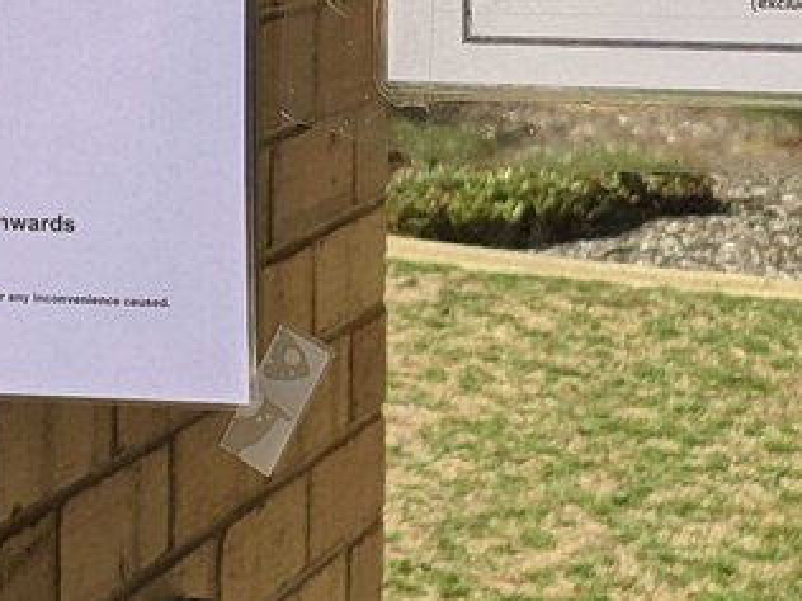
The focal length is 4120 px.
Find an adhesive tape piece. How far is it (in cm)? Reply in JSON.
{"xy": [277, 401], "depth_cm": 130.7}
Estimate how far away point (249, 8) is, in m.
1.266
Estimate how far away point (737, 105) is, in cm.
124.0
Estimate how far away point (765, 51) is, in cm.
123.2
